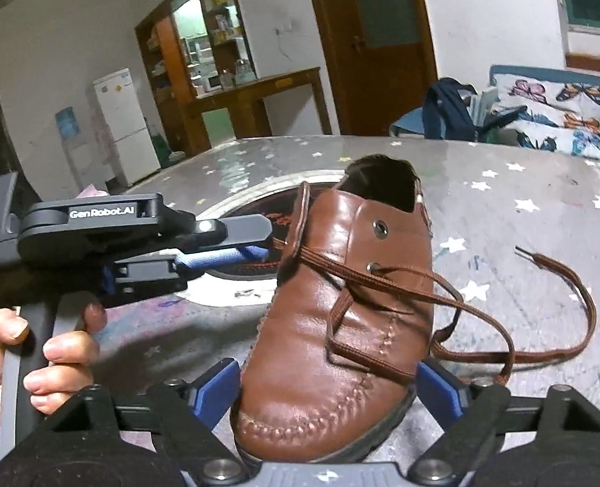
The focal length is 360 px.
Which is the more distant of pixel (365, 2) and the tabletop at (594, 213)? Looks like pixel (365, 2).
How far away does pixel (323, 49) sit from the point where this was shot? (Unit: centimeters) Close to 241.4 centimeters.
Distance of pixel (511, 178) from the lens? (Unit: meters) Close to 0.409 meters.
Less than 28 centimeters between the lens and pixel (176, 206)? no
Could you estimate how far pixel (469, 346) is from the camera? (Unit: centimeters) That's 20.7 centimeters.
